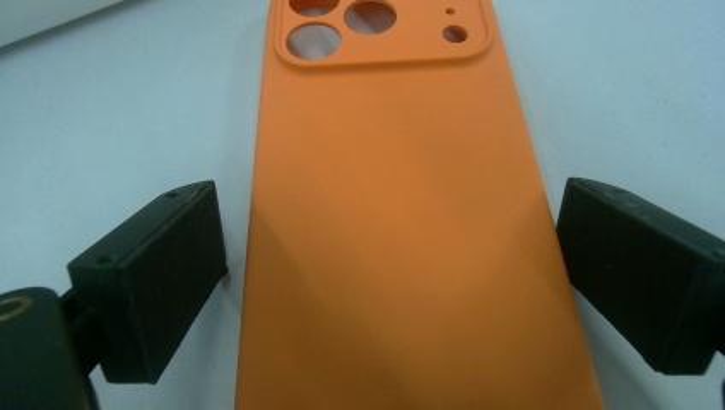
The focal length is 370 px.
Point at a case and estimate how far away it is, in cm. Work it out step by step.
Pixel: (394, 222)
Endpoints: (252, 205), (548, 205)
Size in pixels = 548 - 252 = 296 px
Real size: about 6.8 cm
Distance from the camera = focal length * real size / size in pixels = 370 * 6.8 / 296 = 8.5 cm
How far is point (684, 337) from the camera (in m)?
0.06
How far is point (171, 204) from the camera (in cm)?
7.6
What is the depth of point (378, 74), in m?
0.11
